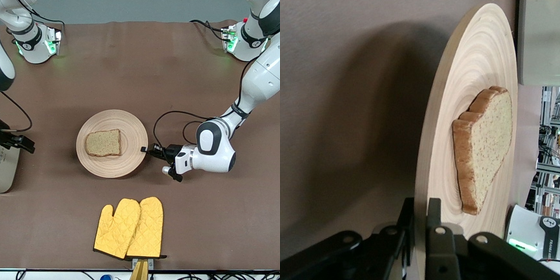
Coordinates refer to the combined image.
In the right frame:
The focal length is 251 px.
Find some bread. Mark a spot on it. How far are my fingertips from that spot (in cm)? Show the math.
Where the fingertips would meet: pixel (421, 222), depth ≈ 16.4 cm
Bread: pixel (487, 144), depth ≈ 25.3 cm
Ahead = object depth − fingertip depth = 25.3 − 16.4 = 8.9 cm
Right of the fingertips ≈ 6.1 cm
Down from the fingertips ≈ -4.5 cm
Distance = √(ahead² + right² + down²) = √(8.9² + 6.1² + (-4.5)²) = 11.7 cm
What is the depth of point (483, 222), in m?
0.321
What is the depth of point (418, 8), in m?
0.235
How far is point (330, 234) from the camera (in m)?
0.173
